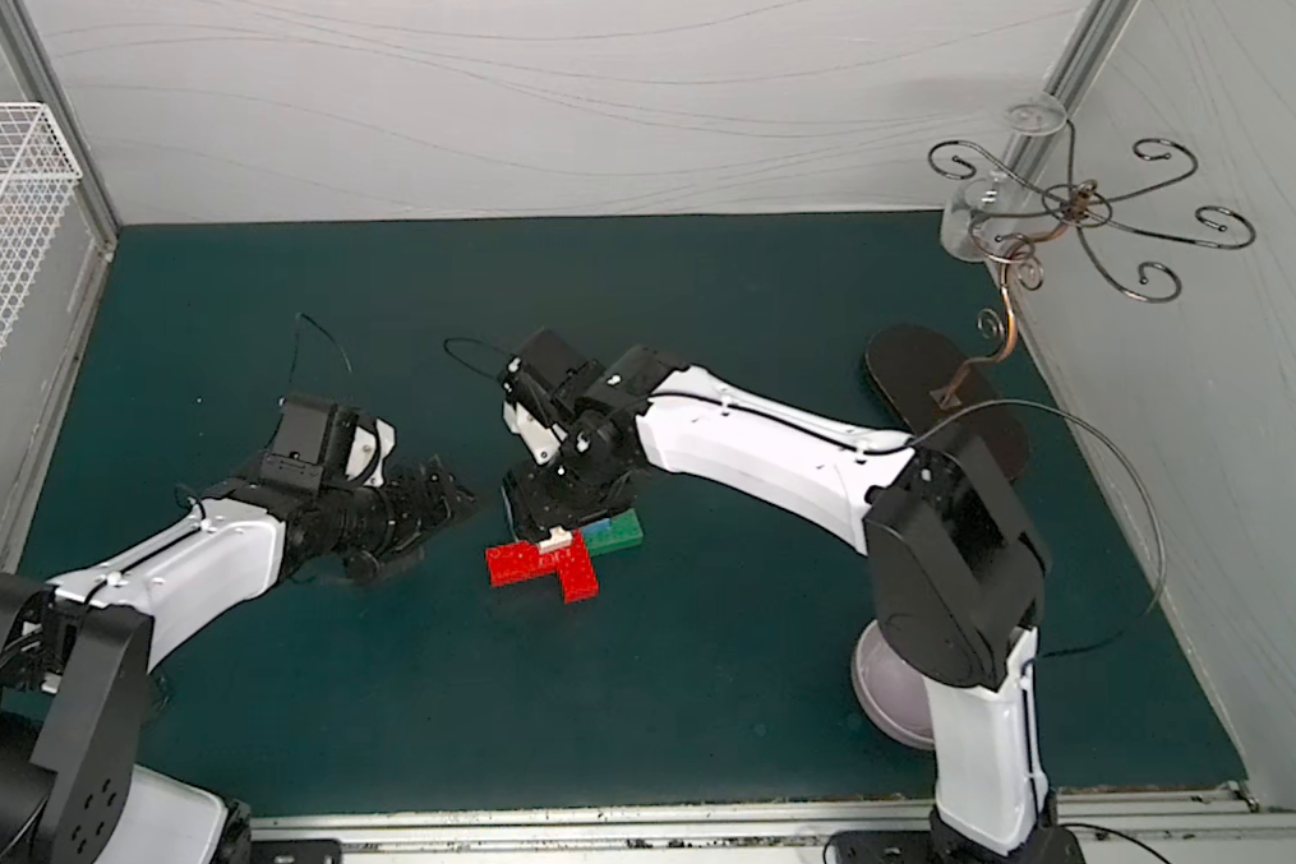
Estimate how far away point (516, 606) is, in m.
0.91
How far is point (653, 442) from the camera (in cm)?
64.8
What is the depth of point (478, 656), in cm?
89.0
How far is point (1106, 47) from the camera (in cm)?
103.8
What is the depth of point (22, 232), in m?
0.74
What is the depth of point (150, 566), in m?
0.54
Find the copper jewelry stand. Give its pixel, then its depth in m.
(956, 406), 1.041 m
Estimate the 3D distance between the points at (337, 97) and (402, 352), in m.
0.41
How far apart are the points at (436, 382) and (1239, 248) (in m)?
0.67
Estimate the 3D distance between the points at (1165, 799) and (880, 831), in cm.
26.6
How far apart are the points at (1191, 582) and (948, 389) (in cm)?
28.9
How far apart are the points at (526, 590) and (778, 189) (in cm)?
65.0
